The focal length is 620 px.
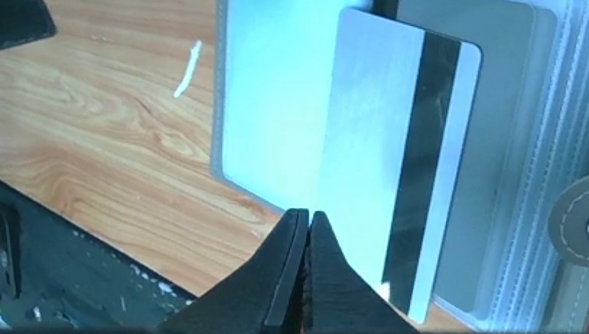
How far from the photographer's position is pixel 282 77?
0.710ft

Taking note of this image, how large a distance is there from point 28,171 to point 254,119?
0.848ft

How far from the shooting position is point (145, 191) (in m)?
0.325

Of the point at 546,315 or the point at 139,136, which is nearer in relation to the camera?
the point at 546,315

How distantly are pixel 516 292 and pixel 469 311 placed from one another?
0.053 ft

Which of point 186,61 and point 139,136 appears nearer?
point 186,61

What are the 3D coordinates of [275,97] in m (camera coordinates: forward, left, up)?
(0.222, 0.007, 0.025)

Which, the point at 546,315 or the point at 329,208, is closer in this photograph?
the point at 546,315

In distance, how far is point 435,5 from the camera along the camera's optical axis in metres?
0.164

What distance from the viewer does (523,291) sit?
161 millimetres

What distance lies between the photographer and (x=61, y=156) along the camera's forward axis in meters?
0.389

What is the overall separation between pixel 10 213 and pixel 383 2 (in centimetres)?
36.9

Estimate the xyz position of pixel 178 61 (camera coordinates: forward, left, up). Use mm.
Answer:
(280, 52, 47)

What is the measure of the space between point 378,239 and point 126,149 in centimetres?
18.1

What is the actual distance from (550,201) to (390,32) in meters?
0.065

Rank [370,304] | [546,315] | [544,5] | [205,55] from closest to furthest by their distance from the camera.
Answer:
[370,304] < [544,5] < [546,315] < [205,55]

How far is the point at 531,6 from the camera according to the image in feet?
0.467

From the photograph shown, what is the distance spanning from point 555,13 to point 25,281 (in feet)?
1.424

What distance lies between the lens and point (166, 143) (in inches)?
11.84

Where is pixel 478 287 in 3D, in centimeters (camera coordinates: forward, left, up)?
(17.0, -5.1, -3.3)

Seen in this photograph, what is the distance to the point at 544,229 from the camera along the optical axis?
154mm

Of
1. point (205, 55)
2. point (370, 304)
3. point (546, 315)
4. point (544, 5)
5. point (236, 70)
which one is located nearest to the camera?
point (370, 304)

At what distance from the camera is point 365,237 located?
7.85 inches
